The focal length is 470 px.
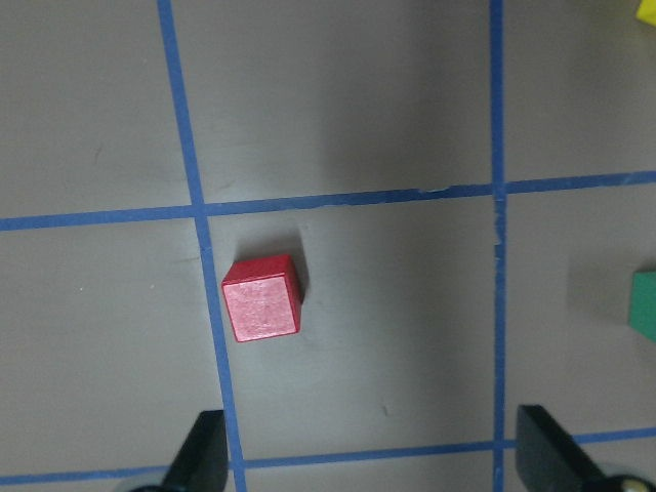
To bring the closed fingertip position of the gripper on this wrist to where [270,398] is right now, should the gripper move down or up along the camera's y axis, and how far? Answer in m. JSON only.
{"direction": "down", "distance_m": 0.068}

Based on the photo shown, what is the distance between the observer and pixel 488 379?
39.4cm

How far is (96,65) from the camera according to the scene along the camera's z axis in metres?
0.322

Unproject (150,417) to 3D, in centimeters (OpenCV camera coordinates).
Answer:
(-15.2, 14.3, 39.3)

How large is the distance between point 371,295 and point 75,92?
0.845 feet

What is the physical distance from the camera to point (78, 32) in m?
0.317

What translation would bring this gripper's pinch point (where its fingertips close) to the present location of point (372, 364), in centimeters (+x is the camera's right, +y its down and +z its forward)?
(2.1, 3.9, 22.6)

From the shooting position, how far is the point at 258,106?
1.090 ft

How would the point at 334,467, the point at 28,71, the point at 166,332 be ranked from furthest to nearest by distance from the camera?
1. the point at 334,467
2. the point at 166,332
3. the point at 28,71

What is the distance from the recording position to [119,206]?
0.348 m

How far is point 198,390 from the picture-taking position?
15.29 inches

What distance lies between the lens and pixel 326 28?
12.62 inches

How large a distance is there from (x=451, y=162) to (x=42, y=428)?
15.57 inches

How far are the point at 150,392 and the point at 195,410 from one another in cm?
4.0

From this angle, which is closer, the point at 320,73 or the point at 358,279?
the point at 320,73

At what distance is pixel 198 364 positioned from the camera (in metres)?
0.383

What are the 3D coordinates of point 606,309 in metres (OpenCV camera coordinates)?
(0.219, 0.051, 0.379)

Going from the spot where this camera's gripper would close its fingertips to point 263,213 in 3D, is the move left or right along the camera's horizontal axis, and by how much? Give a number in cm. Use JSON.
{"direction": "left", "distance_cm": 6.3}

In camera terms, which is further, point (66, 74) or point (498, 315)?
point (498, 315)

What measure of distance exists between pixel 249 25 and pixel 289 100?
5.5cm

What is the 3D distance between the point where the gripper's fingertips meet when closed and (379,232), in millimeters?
210

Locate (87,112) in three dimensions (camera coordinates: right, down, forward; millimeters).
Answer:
(-171, -93, 330)

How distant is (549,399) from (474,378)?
68 millimetres

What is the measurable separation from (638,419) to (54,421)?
0.495 meters

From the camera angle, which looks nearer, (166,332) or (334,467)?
(166,332)

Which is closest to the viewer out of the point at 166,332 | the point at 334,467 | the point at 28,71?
the point at 28,71

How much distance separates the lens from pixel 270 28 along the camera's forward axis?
32.0 centimetres
